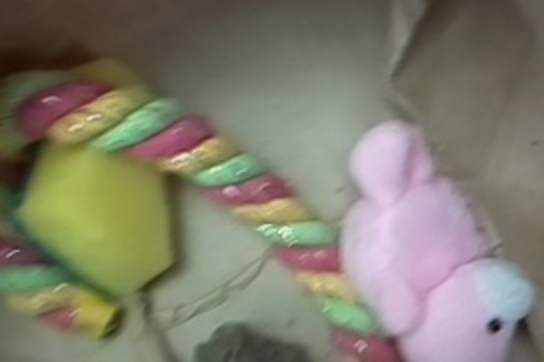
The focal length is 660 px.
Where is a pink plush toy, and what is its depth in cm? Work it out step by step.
Pixel: (451, 303)
Edge pixels: (374, 310), (484, 240)
Size in the image = sqrt((484 - 374)^2 + (310 - 240)^2) = 130 px
Physical size ≈ 3.8 cm
Depth = focal length * physical size / size in the image = 660 * 3.8 / 130 = 19.3 cm
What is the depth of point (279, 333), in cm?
21.7
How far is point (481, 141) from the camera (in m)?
0.211
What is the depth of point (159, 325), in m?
0.217
